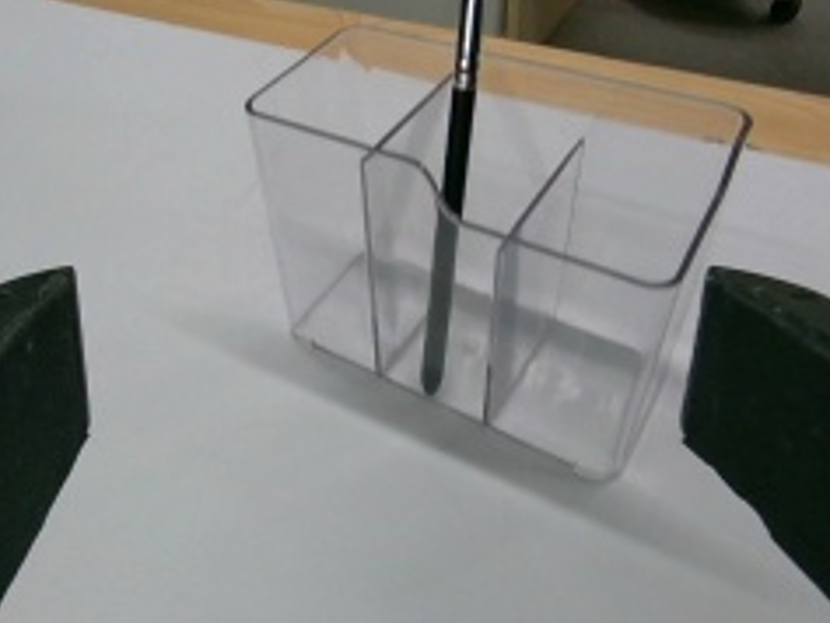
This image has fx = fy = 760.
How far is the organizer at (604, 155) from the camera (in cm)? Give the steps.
Real size: about 12.6 cm
Edge pixels: (255, 157), (684, 299)
Apparent size = sqrt((684 - 255)^2 + (299 - 157)^2) = 452 px
Depth = focal length * real size / apparent size = 760 * 12.6 / 452 = 21.2 cm
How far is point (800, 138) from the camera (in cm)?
38.2
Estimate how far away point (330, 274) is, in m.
0.251
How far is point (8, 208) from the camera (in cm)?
37.4
